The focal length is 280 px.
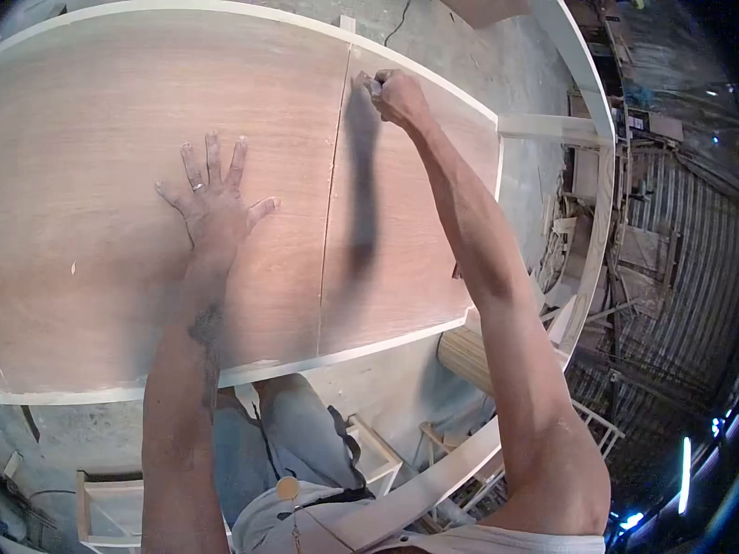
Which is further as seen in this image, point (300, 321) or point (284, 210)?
point (300, 321)

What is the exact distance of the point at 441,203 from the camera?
0.316 m

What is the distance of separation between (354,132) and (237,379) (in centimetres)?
46.1

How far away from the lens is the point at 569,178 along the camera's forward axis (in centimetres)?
246.2

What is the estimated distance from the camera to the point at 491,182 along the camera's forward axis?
28.20 inches

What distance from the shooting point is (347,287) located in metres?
0.516

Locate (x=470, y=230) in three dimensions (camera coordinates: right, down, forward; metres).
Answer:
(0.105, -0.049, 0.278)

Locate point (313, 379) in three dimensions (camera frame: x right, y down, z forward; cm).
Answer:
(-27.9, 52.3, 136.3)

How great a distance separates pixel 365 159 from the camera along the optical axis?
1.510 feet

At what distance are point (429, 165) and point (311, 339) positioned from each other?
1.159 feet

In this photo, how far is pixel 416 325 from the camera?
0.666 meters

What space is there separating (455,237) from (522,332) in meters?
0.131

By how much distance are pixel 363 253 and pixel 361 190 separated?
0.114 m

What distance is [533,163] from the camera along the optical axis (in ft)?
6.937

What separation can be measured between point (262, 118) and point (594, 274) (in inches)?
31.39

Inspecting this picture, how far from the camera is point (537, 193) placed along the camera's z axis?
222.6 centimetres

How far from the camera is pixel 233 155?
0.313 m

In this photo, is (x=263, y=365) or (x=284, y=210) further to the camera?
(x=263, y=365)

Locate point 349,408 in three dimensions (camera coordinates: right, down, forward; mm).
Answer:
(-109, 778, 1544)

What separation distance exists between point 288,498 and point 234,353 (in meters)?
0.261
